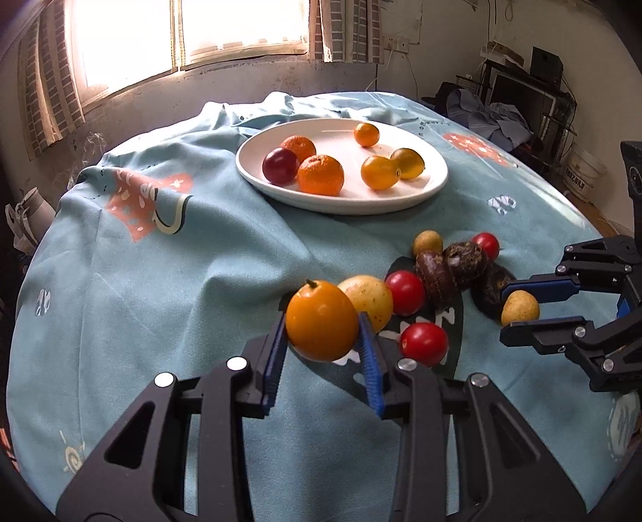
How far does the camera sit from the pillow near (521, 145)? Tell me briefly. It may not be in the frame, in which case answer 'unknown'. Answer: unknown
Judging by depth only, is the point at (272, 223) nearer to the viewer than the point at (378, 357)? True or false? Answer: False.
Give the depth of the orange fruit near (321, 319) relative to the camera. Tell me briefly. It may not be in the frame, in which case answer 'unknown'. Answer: In camera coordinates, the orange fruit near (321, 319) has a depth of 99 millimeters.
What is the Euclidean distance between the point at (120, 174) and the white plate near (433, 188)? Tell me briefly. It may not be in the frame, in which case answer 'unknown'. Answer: The estimated distance from the white plate near (433, 188) to the point at (120, 174) is 363 millimeters.
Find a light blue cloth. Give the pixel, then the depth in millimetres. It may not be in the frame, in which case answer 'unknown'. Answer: (160, 281), 172 millimeters
